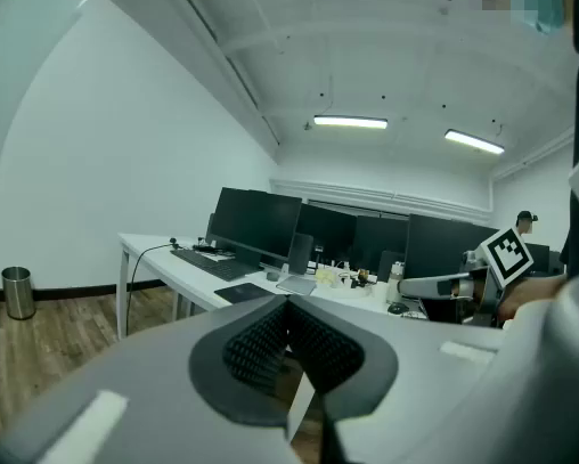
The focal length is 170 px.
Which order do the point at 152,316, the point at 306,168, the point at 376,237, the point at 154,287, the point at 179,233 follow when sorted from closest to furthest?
the point at 376,237, the point at 152,316, the point at 154,287, the point at 179,233, the point at 306,168

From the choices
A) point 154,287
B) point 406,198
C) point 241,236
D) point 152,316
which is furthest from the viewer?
point 406,198

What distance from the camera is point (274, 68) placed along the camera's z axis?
2.16 metres

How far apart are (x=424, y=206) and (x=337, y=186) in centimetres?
184.6

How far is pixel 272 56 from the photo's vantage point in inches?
75.02

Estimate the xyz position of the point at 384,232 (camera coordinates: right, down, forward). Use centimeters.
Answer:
(63.4, 1.1, 106.9)

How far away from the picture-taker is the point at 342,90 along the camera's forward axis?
7.676 feet

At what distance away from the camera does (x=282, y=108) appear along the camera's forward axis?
9.668 ft

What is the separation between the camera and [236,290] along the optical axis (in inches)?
24.23

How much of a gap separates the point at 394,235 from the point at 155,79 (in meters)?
2.56

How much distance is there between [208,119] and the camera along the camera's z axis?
6.174 feet

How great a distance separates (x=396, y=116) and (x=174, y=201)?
3.68 meters

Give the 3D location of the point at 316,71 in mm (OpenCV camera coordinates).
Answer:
(460, -2592, 2067)

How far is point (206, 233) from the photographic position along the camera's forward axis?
125.5 centimetres

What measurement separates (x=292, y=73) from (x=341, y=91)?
0.92 metres

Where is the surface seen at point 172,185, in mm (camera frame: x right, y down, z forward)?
(-1330, -503, 1669)

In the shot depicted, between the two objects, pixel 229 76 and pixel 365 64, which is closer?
pixel 365 64

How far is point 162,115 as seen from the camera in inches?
50.43

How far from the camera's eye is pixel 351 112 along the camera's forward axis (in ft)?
8.45

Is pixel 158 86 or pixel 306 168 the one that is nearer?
pixel 158 86

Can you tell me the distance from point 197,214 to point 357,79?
10.637 ft

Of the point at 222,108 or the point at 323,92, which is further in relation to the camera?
the point at 323,92

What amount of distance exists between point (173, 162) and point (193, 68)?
49.65 inches
